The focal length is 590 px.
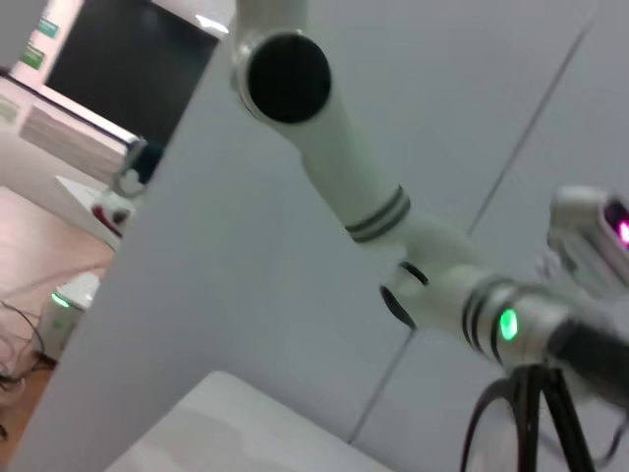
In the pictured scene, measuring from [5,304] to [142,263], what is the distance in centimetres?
141.5

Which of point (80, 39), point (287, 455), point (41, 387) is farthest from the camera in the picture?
point (80, 39)

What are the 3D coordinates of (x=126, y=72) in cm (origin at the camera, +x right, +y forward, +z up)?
(-121.0, 372.7, 103.1)

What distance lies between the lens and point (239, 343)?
27.96 inches

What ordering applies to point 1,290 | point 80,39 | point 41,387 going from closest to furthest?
point 41,387 → point 1,290 → point 80,39

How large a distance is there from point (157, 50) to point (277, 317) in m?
3.39

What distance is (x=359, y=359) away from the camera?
0.70 m

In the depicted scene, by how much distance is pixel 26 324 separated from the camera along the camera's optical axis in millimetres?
1850

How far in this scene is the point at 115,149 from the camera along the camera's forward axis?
3.59 metres

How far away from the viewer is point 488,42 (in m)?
0.66

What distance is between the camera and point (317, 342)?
0.70 metres

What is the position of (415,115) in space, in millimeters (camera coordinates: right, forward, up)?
(106, 674, 139)

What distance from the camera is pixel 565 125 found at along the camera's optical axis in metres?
0.66

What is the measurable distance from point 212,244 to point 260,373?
0.537 feet

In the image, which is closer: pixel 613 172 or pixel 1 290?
pixel 613 172

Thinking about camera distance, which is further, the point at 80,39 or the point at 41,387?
the point at 80,39

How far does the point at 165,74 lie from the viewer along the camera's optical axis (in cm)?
370.7

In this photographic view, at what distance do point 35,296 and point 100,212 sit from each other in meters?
1.16

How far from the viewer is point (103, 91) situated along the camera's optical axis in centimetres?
375.9

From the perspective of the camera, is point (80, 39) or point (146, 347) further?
point (80, 39)

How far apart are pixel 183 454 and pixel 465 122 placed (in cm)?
44.9

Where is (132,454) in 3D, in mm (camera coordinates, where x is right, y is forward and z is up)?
(-145, 460, -166)

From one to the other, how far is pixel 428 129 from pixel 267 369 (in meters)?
0.34
